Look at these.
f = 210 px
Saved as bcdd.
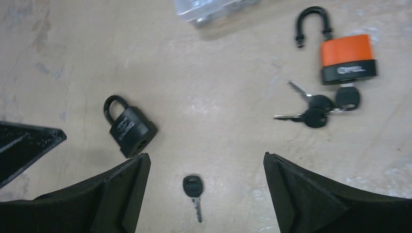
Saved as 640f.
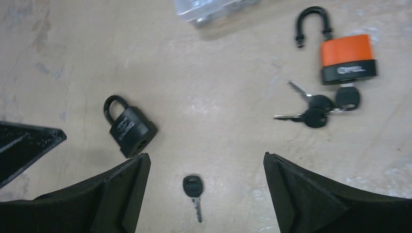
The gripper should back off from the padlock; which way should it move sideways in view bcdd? right
